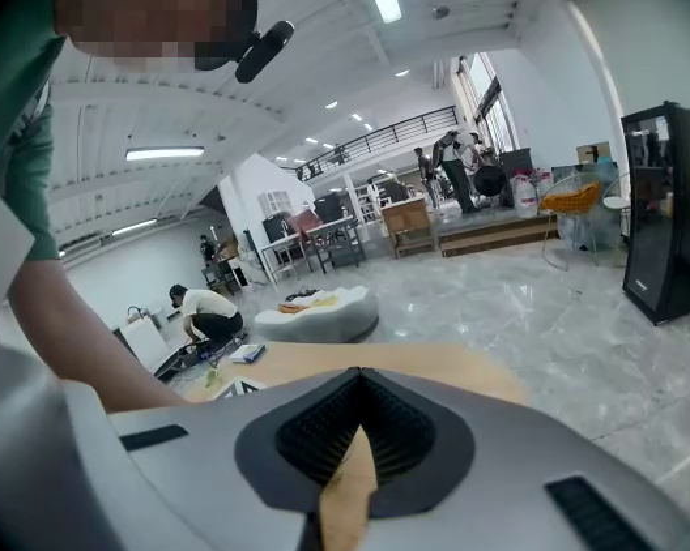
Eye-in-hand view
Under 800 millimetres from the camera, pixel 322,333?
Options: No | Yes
No
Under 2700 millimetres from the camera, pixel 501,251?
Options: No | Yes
Yes
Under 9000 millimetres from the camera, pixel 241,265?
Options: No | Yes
Yes
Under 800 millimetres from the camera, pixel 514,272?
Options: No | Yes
No
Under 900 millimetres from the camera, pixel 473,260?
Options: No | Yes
No
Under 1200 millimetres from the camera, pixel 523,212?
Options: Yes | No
No
